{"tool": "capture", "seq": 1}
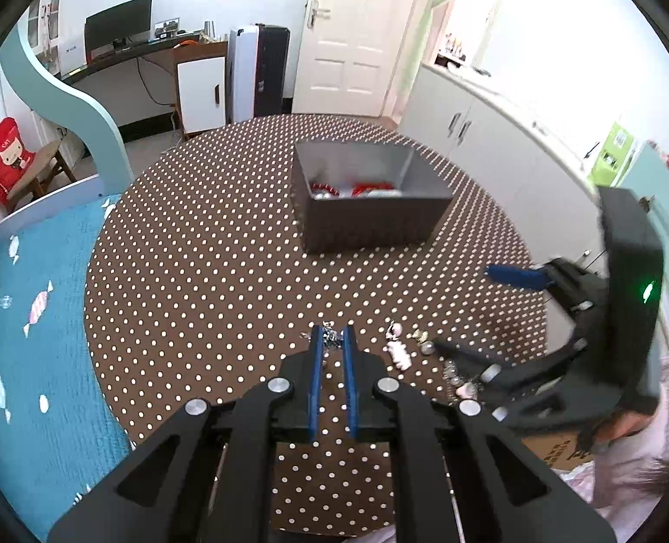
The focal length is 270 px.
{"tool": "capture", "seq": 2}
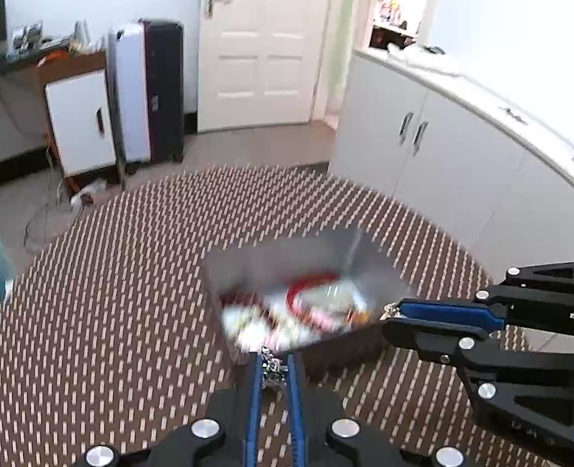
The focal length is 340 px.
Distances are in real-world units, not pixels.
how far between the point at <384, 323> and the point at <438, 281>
22.2 cm.
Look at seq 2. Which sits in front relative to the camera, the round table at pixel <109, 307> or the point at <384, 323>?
The point at <384, 323>.
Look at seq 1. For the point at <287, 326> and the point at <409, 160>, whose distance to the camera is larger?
The point at <409, 160>.
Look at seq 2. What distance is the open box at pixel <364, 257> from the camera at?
30.0 cm.
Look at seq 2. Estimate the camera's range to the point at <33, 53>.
98.9 cm.
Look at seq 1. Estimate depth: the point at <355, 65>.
166.0 cm.
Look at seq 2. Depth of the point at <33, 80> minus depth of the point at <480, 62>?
22.0 cm.
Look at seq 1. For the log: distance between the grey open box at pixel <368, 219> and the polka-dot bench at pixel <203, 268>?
15.4 cm.
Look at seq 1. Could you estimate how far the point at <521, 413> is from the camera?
9.5 cm.
